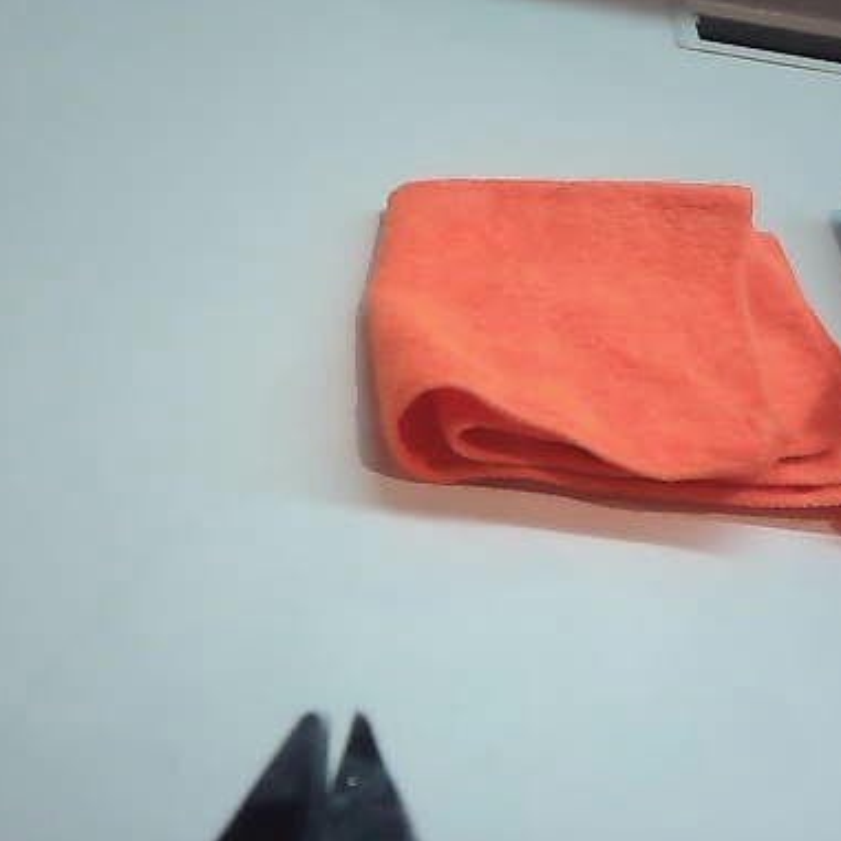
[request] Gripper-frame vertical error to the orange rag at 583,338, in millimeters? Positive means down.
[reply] 78
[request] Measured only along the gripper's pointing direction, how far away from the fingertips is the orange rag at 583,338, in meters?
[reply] 0.230
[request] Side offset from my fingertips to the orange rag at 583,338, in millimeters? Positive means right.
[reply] 57
